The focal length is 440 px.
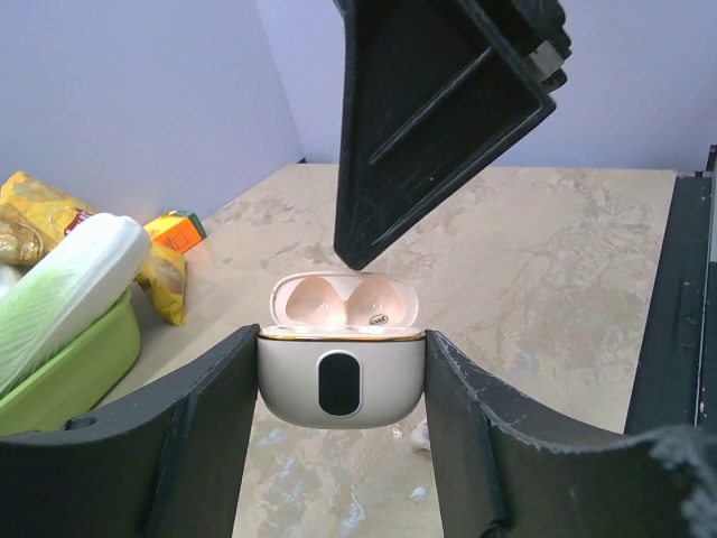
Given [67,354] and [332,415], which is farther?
[67,354]

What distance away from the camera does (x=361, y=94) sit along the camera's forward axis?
0.429 ft

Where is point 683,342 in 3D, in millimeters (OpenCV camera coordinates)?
(255, 56, 346)

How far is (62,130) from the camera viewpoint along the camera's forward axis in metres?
0.601

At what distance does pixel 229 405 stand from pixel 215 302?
469mm

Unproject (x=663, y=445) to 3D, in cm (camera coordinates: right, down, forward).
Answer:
(2.5, 1.5, 3.7)

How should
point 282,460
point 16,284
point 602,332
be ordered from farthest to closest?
point 16,284 > point 602,332 > point 282,460

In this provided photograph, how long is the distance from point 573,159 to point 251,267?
0.506m

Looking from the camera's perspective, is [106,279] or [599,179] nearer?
[106,279]

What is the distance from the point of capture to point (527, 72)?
0.383 feet

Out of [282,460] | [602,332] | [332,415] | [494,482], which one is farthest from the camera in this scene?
[602,332]

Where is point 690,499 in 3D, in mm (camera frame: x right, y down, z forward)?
(26, 18, 34)

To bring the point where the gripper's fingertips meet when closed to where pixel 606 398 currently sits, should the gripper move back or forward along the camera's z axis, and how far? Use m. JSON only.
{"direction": "forward", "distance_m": 0.171}

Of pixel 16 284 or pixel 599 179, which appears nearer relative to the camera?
pixel 16 284

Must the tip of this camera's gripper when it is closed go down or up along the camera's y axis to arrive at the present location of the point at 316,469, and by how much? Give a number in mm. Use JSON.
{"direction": "down", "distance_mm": 123}

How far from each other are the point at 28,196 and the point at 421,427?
51.4cm

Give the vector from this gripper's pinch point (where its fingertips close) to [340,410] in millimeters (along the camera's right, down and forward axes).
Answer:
(0, 17, -18)

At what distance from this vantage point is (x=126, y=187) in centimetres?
68.1

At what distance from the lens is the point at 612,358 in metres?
0.347

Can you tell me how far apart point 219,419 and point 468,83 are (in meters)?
0.113

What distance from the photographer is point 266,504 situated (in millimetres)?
313

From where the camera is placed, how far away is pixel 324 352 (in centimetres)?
12.8

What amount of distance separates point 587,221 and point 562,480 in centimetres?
52.7

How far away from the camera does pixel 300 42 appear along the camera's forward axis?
0.816 metres

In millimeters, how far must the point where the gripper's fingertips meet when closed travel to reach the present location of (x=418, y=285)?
343

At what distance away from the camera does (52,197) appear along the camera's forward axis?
526mm

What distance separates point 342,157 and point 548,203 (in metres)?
0.491
